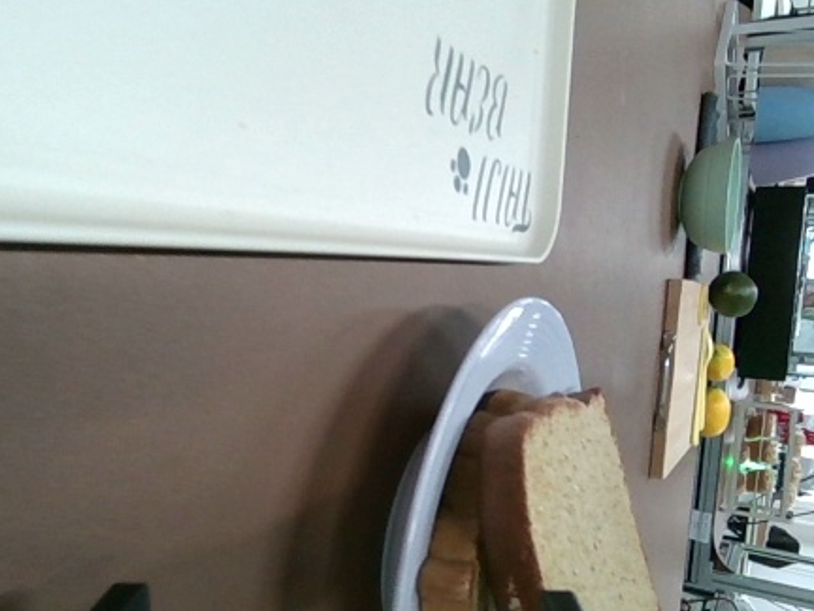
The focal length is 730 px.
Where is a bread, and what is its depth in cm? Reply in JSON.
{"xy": [558, 523], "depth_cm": 25.9}
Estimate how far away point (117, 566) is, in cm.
16.8
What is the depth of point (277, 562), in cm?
22.3
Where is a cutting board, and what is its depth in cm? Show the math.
Location: (688, 312)
Endpoints: (674, 468), (690, 282)
Apparent span = sqrt((690 - 674)^2 + (468 - 282)^2) = 187 px
Physical span: about 23.6 cm
Distance from the camera = focal length * physical span / apparent span = 730 * 23.6 / 187 = 92.1 cm
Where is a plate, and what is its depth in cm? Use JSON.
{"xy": [524, 353], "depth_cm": 31.9}
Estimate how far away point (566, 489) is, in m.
0.27
